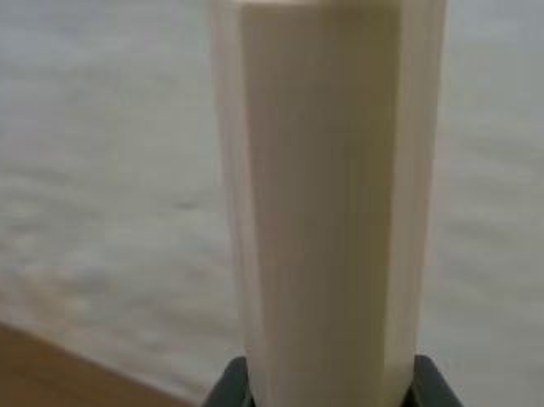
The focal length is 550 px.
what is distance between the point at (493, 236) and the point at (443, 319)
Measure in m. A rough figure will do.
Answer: 0.10 metres.
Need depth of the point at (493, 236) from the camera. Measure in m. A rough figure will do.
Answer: 0.46 metres.
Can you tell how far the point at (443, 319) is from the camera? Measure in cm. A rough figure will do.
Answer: 50 centimetres.
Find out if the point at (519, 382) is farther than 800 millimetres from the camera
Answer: No.
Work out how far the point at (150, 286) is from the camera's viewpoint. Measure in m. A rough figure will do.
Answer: 0.70 metres.
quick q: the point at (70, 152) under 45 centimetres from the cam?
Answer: No.
